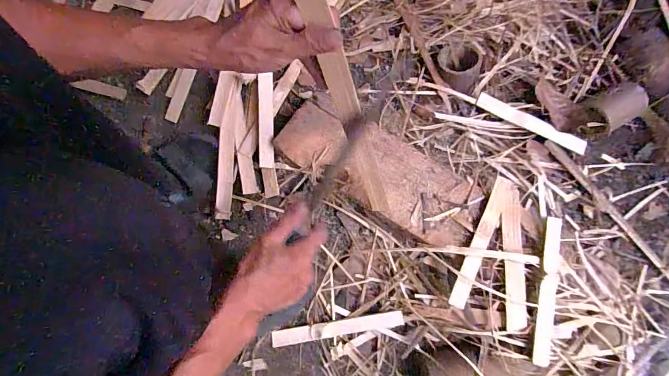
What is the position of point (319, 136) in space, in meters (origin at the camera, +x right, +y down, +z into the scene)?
(-0.024, -0.083, 0.599)

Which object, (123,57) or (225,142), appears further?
(225,142)

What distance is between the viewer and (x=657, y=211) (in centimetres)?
63.2

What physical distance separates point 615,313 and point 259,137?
59.3 cm

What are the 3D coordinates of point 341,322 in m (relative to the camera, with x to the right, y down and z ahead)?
(0.010, 0.209, 0.579)

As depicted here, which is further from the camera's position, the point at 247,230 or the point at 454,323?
the point at 247,230

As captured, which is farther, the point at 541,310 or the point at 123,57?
the point at 541,310

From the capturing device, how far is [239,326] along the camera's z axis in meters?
0.374

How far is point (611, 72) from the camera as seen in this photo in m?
0.651

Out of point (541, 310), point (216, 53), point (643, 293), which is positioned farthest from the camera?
point (643, 293)

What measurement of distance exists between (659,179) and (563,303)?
12.03 inches

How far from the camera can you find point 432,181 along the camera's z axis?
22.98 inches

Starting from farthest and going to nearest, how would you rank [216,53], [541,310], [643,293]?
[643,293]
[541,310]
[216,53]

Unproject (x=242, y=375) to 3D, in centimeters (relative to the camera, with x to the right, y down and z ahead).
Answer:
(-14.0, 28.5, 56.6)

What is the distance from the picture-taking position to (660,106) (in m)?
0.627

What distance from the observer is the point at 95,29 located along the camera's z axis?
1.014ft

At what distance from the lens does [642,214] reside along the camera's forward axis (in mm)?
635

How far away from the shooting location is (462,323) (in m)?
0.544

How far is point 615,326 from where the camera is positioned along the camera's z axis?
53.2cm

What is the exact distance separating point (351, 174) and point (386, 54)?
24.0cm

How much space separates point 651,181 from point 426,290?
438mm

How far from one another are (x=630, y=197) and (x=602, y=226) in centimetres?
8.4

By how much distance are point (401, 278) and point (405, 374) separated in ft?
0.481
